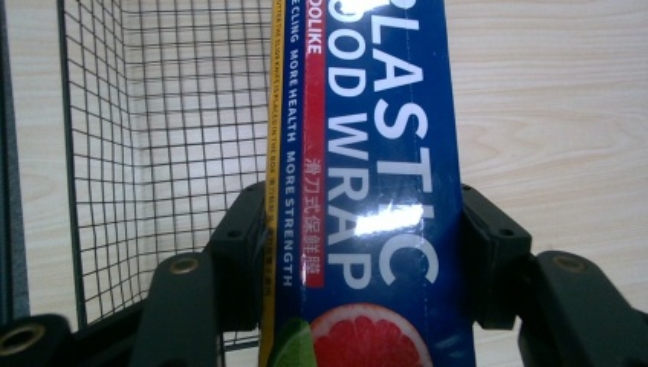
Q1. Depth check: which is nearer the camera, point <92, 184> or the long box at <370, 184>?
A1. the long box at <370, 184>

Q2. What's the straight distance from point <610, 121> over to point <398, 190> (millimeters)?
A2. about 336 millimeters

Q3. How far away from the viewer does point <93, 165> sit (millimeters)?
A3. about 237 millimeters

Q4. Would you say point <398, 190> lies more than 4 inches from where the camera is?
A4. no

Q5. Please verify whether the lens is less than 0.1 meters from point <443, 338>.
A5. yes

